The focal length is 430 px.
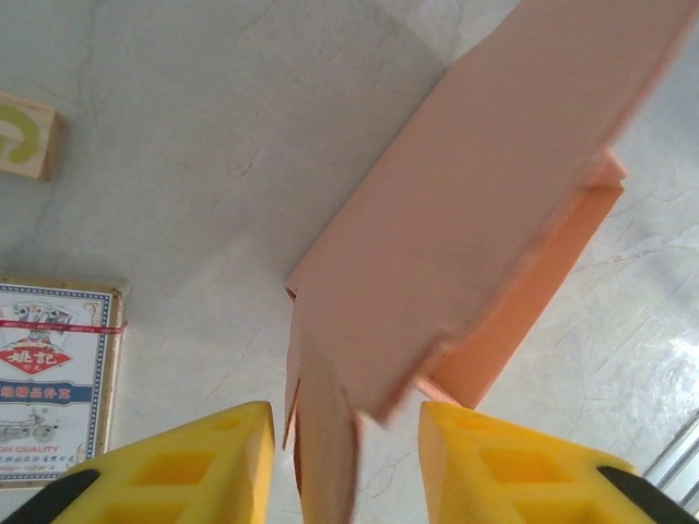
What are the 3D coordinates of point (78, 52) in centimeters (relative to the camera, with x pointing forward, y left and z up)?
(18.1, 11.3, 9.0)

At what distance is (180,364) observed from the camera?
0.676ft

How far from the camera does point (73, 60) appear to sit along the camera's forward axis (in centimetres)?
18.1

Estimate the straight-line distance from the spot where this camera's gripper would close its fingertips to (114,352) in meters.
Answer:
0.132

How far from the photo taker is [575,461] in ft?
0.214

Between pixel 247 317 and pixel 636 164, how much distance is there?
25.9 cm

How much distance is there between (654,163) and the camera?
0.277 metres

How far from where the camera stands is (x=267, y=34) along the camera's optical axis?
202 mm

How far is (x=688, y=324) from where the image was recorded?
301 millimetres

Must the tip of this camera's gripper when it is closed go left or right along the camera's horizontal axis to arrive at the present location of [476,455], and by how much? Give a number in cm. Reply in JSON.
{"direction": "right", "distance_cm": 2.0}

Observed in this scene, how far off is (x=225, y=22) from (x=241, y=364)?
0.163m

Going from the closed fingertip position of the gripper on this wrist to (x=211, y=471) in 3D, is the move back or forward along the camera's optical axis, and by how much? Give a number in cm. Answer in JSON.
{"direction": "back", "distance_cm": 2.9}

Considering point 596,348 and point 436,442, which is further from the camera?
point 596,348

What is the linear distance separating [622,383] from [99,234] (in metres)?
0.328

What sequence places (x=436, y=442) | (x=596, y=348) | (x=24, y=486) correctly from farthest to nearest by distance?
(x=596, y=348) > (x=24, y=486) > (x=436, y=442)

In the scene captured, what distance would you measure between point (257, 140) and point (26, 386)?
0.144 m

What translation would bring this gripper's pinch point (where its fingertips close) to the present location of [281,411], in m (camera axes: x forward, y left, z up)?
(0.130, 0.033, -0.042)

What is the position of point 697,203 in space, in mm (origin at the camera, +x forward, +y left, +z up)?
(291, -243, 41)

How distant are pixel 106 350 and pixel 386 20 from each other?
0.674 ft

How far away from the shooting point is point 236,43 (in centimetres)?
19.9

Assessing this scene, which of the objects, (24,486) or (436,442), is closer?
(436,442)

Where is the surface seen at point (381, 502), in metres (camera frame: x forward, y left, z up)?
(0.245, -0.022, -0.138)

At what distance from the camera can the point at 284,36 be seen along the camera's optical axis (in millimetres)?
204

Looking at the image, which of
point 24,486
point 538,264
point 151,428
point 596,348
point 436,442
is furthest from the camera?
point 596,348

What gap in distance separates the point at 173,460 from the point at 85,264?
151 millimetres

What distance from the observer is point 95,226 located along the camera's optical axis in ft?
0.622
